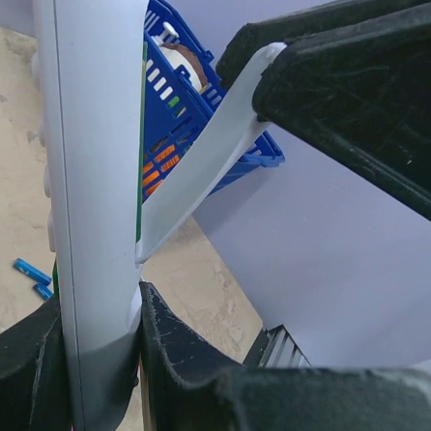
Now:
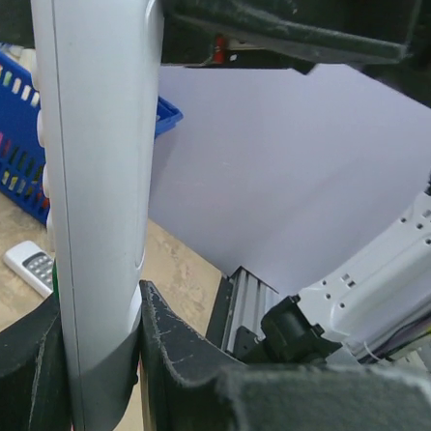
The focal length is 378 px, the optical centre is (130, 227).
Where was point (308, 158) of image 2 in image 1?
[395, 244]
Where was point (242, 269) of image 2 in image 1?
[282, 328]
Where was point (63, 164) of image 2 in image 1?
moved
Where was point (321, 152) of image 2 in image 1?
[411, 243]
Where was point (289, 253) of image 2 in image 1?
[337, 331]
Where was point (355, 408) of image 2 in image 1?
on the gripper
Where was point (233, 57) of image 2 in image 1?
moved
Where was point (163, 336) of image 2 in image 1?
on the gripper
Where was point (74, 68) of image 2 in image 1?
moved
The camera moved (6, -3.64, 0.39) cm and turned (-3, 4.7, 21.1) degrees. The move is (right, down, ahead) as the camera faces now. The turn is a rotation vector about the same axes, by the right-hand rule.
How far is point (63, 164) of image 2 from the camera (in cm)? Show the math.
Same point in image 1: it moved, so can't triangulate
Depth ≈ 7.2 cm
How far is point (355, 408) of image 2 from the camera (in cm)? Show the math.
Same point in image 1: it moves with the camera, so can't triangulate
Depth ≈ 3.1 cm
